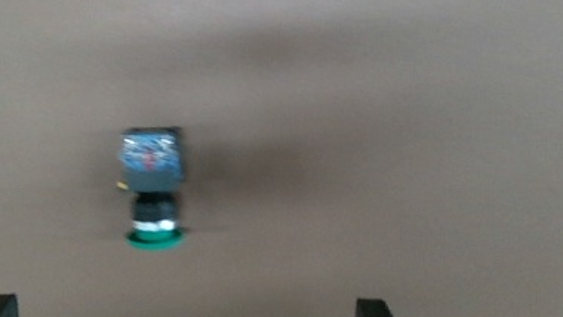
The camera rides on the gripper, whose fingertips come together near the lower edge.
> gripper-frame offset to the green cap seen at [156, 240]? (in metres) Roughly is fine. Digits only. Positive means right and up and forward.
-0.04, -0.06, 0.21
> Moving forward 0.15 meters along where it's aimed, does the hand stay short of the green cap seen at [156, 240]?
yes
